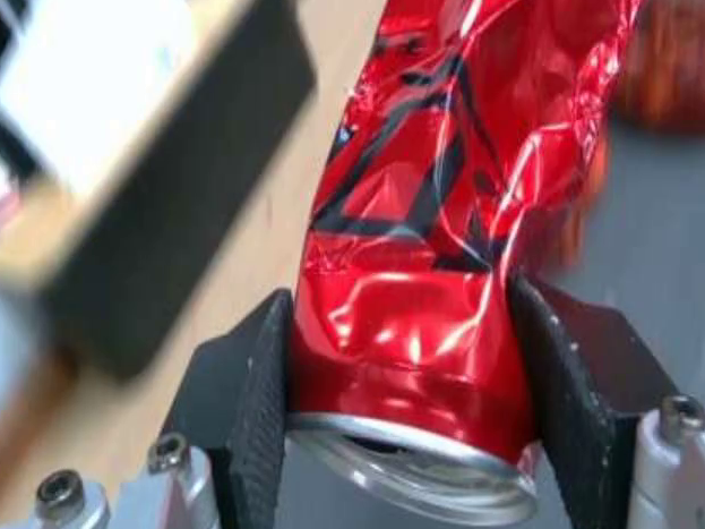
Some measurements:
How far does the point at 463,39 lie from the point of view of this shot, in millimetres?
131 millimetres
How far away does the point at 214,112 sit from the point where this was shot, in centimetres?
37.3 centimetres
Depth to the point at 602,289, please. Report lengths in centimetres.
24.3 centimetres
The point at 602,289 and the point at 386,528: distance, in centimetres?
12.3 centimetres
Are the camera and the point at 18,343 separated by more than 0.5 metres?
no
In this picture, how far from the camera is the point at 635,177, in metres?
0.264 metres
